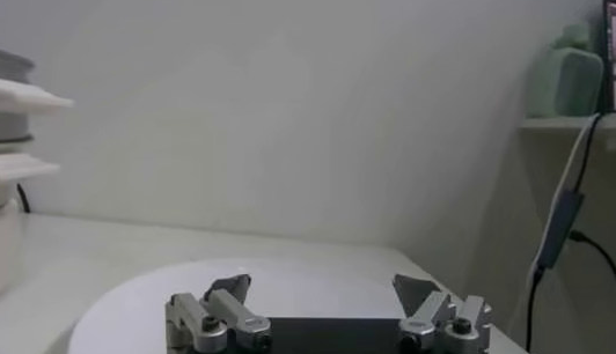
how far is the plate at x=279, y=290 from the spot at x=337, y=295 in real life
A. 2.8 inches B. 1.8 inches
A
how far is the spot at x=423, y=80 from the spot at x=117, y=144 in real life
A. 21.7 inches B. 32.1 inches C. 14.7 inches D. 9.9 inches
A
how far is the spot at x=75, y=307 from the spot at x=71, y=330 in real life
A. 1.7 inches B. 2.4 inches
A
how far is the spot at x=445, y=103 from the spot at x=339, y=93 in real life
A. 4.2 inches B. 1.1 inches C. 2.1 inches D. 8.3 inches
D
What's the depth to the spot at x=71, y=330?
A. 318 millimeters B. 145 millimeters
A
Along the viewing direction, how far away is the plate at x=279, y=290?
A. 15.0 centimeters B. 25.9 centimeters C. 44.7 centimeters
C
